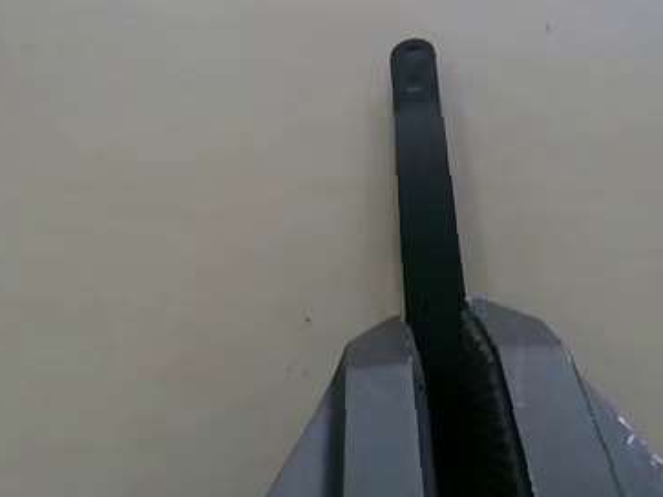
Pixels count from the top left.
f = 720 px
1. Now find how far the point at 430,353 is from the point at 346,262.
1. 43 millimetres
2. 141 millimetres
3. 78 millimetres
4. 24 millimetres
4.
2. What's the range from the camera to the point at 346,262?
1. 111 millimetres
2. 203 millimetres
1.
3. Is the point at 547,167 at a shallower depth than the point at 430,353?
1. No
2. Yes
1.
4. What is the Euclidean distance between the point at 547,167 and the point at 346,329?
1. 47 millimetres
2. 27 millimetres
1.
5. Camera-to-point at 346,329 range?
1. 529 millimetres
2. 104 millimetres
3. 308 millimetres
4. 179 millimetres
2.
